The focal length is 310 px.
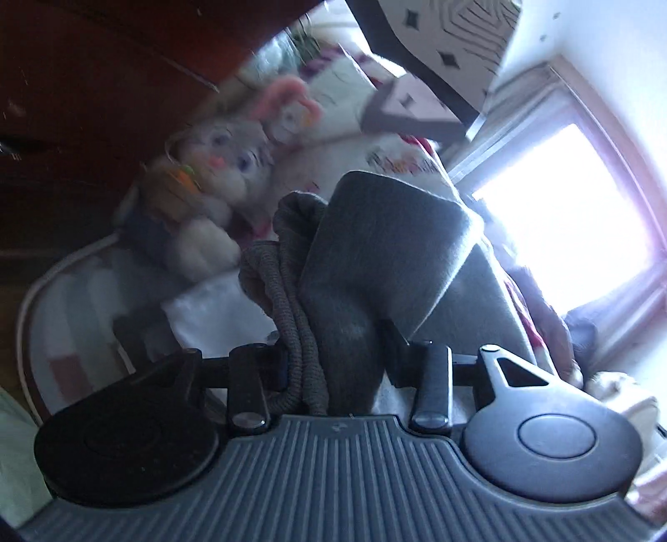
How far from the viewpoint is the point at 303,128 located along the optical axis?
0.672 m

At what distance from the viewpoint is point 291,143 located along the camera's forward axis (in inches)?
27.39

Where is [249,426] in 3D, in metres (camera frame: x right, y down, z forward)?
(-0.020, 0.037, 0.060)

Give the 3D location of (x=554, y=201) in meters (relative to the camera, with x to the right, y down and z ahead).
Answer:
(1.696, -0.442, 1.991)

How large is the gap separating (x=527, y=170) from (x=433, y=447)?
2612 mm

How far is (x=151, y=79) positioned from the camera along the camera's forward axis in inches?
9.16

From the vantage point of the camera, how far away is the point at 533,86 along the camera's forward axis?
199.5cm

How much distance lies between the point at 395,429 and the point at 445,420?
0.46 inches

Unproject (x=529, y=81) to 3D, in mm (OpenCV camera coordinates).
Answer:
(1657, -1530, 2007)

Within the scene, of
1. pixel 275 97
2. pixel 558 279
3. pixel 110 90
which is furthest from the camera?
pixel 558 279

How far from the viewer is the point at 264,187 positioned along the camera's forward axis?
2.242ft

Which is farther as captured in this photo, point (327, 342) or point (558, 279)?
point (558, 279)

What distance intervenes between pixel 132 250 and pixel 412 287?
1.910ft

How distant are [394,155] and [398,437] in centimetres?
71.1

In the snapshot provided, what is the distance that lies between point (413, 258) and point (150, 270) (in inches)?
22.41

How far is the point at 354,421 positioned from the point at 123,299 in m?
0.532

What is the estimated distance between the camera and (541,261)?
202.6cm

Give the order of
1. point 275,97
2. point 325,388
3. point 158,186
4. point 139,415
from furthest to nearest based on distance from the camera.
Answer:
point 275,97, point 158,186, point 325,388, point 139,415

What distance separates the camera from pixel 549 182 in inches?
79.08

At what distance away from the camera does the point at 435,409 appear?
0.064m

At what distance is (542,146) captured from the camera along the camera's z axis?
2020 millimetres

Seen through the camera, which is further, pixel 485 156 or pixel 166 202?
pixel 485 156

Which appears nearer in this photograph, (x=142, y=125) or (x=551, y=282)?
(x=142, y=125)
